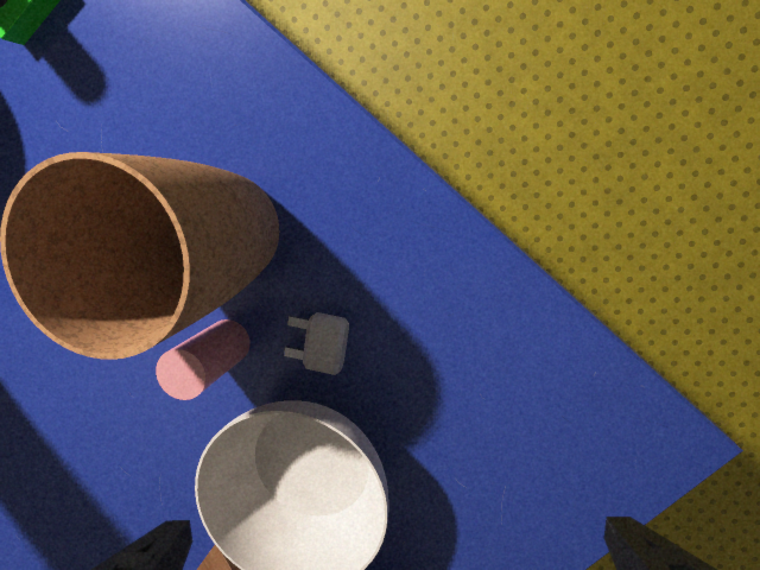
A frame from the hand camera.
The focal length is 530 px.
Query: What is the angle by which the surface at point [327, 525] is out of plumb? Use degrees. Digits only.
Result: 37
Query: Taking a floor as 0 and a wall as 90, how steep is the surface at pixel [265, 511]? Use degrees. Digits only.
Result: 55
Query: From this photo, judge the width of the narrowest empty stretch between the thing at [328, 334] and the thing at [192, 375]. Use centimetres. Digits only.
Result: 3
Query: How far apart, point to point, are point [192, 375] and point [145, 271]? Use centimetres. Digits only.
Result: 7
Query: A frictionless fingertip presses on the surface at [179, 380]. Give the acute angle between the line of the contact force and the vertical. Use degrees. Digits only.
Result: 0
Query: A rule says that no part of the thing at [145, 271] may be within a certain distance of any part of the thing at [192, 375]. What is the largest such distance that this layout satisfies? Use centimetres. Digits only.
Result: 2
